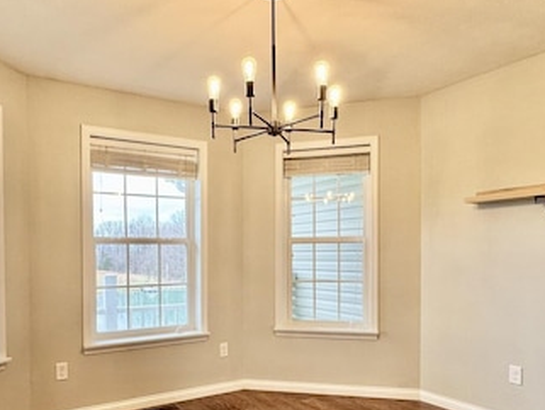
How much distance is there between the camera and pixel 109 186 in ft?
11.5

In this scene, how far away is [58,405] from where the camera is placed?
305 cm

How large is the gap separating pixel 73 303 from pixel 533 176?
331 cm

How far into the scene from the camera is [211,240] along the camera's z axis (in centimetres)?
386

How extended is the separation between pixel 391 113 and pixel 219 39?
1.76 m

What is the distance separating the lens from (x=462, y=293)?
3.54m

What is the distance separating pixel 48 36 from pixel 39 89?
0.68 metres

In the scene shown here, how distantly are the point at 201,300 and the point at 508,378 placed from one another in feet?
7.78

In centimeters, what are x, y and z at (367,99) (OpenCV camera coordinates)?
(77, -84, 400)

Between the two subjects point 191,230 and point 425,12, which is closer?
point 425,12

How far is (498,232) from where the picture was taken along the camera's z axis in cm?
337

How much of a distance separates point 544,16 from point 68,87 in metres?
3.02

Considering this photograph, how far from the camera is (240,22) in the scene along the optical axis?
2.64 meters

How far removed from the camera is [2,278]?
2.78 m

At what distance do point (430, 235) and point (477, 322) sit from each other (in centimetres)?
77

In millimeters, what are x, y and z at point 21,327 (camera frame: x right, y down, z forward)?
(-1718, 840, 2907)

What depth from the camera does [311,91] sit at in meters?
3.77

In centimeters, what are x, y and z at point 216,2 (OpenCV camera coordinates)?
(-29, -99, 243)

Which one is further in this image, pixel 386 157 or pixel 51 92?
pixel 386 157

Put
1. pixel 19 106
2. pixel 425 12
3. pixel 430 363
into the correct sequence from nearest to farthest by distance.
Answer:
1. pixel 425 12
2. pixel 19 106
3. pixel 430 363

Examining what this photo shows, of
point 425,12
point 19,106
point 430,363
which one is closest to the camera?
point 425,12

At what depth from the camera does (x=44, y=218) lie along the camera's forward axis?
3.15 meters

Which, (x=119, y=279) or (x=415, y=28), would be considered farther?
(x=119, y=279)
